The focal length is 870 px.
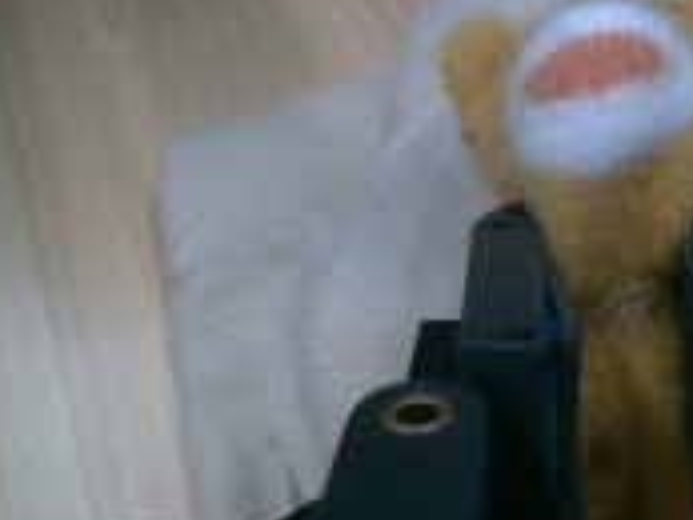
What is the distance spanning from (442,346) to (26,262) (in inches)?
8.26

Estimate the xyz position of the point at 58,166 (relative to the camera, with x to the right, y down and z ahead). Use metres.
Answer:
(-0.086, -0.030, 0.292)

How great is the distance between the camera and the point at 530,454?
0.249 feet

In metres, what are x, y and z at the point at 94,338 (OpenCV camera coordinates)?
(-0.066, 0.021, 0.257)

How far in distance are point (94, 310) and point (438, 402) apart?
20.4 cm

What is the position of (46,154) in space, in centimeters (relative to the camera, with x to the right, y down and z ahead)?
(-9.1, -3.4, 29.5)

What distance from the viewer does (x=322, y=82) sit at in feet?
0.955

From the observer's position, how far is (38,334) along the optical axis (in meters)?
0.261

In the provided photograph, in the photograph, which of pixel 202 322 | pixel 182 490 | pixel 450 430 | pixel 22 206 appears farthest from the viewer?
pixel 22 206

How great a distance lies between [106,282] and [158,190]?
0.104 ft

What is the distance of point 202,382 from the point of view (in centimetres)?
24.0

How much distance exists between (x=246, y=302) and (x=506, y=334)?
0.179 m

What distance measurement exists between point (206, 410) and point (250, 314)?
28mm

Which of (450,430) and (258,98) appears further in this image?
(258,98)

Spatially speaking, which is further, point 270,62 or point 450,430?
point 270,62

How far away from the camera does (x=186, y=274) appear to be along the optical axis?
0.258 m

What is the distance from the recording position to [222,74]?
11.84 inches

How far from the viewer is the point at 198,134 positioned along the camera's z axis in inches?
11.31

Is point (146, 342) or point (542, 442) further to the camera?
point (146, 342)

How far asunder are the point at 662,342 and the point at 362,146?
0.611ft

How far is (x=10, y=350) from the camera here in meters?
0.260

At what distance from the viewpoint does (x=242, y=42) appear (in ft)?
1.006

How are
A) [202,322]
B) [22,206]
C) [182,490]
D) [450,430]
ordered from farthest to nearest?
1. [22,206]
2. [202,322]
3. [182,490]
4. [450,430]
